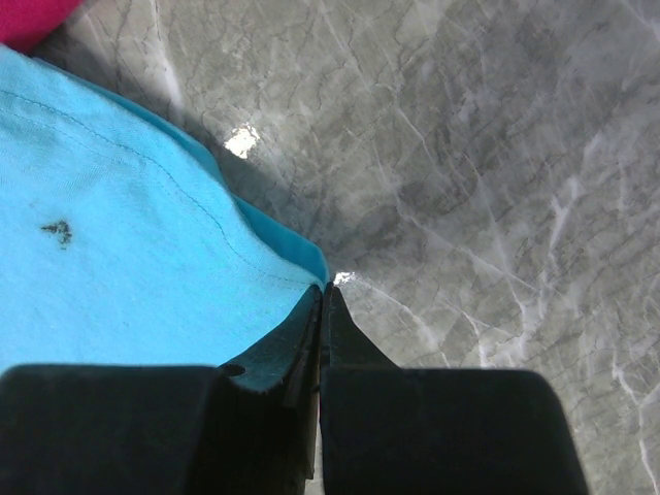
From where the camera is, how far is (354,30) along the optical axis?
4.96 inches

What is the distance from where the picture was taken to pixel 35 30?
0.123 metres

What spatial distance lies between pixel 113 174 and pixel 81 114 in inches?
0.88

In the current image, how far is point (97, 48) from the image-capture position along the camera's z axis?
134 mm

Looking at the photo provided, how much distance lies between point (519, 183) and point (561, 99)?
0.029 meters

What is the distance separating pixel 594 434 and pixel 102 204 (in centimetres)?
23.7

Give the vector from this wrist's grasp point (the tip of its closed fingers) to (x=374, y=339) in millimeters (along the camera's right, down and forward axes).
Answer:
(21, 22, 25)

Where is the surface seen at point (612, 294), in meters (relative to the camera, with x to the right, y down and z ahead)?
(0.107, 0.019, 0.156)

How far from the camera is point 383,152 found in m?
0.141

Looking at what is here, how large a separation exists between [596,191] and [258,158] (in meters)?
0.120

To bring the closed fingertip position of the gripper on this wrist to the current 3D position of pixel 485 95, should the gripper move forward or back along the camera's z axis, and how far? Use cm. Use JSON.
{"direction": "back", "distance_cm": 1.8}

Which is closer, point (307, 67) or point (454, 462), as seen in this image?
point (454, 462)

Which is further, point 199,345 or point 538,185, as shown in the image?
point 199,345

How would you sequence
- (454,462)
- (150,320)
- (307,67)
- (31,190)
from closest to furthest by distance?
(454,462) → (307,67) → (31,190) → (150,320)

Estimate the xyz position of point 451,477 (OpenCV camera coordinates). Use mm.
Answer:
(8, 16, 28)

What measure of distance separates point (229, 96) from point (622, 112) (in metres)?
0.129

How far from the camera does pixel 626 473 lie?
0.641 feet

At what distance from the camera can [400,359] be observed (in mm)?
178

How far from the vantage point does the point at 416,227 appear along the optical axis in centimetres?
15.2

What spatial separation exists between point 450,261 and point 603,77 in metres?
0.077

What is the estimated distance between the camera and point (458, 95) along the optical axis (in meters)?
0.131

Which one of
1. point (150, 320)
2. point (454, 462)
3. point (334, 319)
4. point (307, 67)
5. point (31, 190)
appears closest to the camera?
point (454, 462)

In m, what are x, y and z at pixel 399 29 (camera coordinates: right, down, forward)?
(0.019, -0.067, 0.125)

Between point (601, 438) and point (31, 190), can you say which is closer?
point (31, 190)

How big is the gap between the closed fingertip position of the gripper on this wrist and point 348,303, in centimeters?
2.2

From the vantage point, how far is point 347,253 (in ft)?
0.519

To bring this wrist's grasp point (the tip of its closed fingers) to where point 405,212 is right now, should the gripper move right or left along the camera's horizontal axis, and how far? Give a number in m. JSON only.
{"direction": "right", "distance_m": 0.030}
